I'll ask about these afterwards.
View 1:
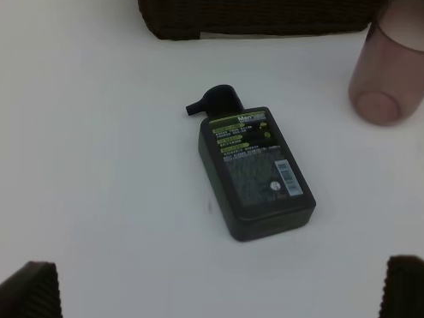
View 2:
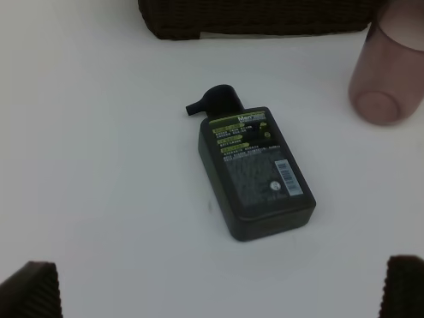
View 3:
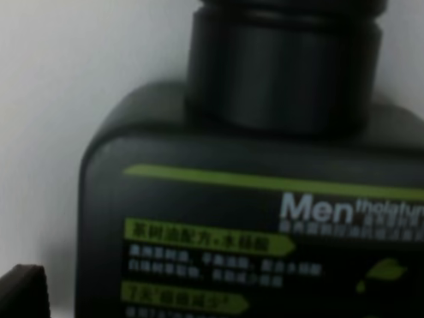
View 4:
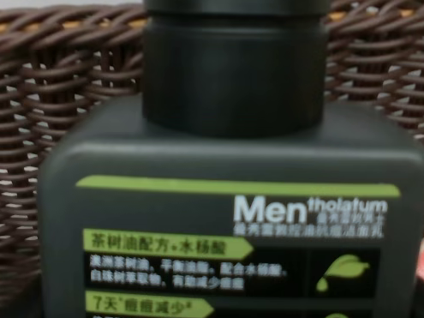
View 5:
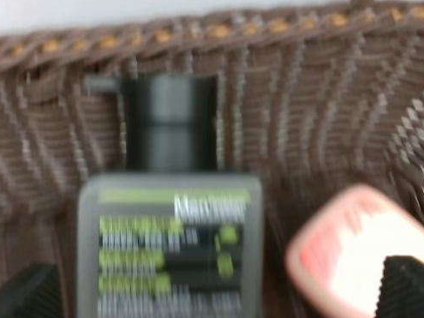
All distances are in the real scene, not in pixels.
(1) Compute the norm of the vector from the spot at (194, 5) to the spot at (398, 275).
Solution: 23.2 centimetres
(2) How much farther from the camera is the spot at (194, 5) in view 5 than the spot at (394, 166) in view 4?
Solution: 23.3 centimetres
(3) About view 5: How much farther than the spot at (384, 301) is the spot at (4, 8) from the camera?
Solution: 16.4 centimetres
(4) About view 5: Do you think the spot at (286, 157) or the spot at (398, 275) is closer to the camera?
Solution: The spot at (398, 275)
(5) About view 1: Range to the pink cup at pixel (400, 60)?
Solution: 41.2 centimetres
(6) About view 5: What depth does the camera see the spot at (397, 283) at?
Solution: 11.0 centimetres
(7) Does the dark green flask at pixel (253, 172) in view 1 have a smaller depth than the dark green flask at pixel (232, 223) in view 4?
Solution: Nope
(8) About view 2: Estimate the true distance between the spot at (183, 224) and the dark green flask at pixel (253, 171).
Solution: 6.9 centimetres
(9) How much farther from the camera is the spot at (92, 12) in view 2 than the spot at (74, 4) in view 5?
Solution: 26.0 centimetres
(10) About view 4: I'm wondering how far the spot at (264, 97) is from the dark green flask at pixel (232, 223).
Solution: 1.8 centimetres
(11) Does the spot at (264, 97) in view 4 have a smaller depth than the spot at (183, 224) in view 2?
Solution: Yep
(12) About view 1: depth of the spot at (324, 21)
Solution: 52.8 centimetres
